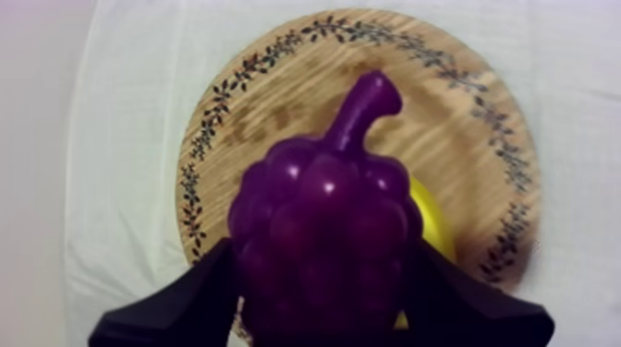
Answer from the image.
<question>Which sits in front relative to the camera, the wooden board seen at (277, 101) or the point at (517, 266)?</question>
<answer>The point at (517, 266)</answer>
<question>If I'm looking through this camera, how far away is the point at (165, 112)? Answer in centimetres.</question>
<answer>36.9 centimetres</answer>
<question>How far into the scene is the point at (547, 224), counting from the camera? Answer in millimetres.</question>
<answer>234 millimetres</answer>
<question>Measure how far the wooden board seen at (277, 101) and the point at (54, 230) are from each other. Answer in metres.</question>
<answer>0.403 metres</answer>
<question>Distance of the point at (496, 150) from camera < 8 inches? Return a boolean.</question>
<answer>False</answer>
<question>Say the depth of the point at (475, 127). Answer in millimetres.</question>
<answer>252 millimetres</answer>
